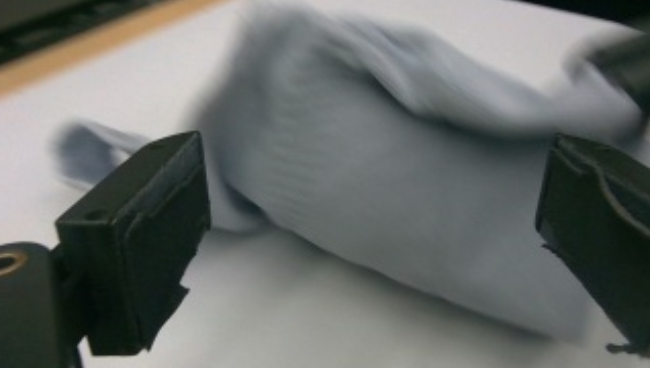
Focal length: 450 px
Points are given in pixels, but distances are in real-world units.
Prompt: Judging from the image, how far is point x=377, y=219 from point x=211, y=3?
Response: 43.8 cm

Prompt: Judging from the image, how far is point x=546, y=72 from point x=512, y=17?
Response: 10.7 cm

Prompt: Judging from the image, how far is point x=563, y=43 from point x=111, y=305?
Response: 43.3 cm

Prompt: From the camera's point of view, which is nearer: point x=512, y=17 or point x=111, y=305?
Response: Point x=111, y=305

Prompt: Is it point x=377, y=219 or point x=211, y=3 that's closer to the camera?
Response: Point x=377, y=219

